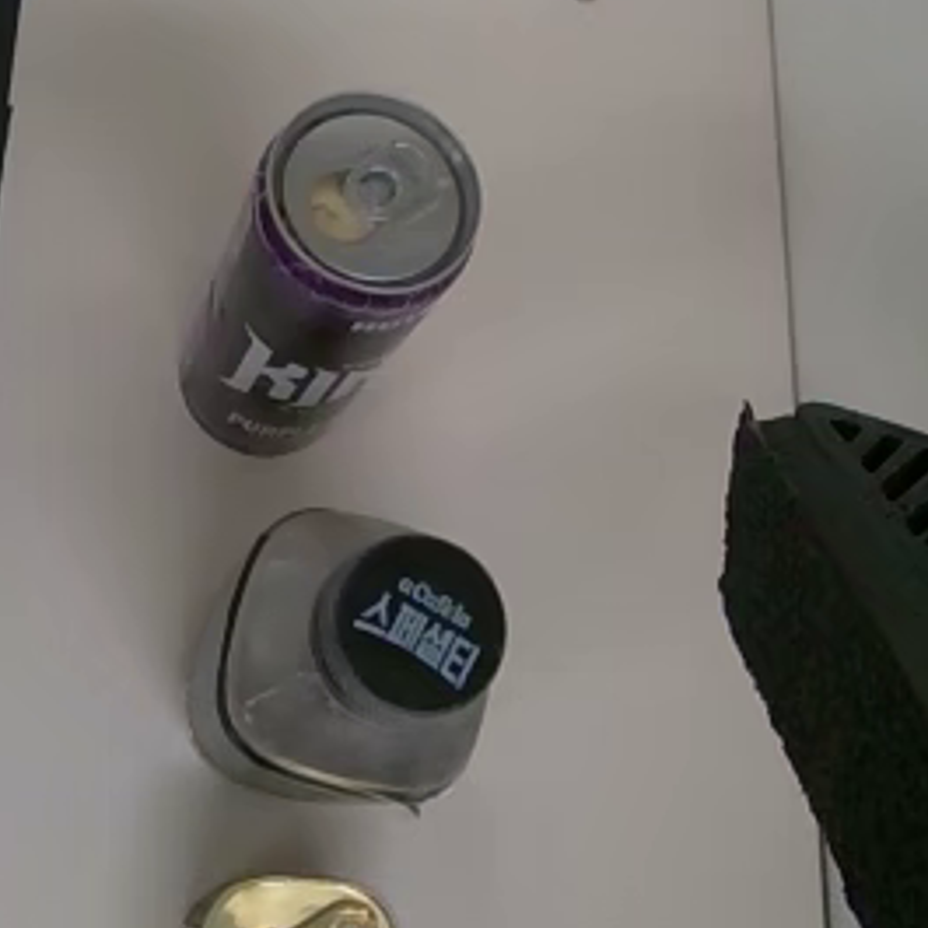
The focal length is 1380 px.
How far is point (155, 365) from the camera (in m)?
0.47
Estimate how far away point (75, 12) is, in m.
0.50
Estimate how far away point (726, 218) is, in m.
0.55
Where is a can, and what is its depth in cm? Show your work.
Location: (358, 225)
Opposite edges: (231, 238), (419, 317)
Span in pixels = √((419 − 231)² + (317 − 238)²) = 204 px
True span ≈ 5.3 cm
Depth = focal length × true span / span in pixels = 1380 × 5.3 / 204 = 35.9 cm
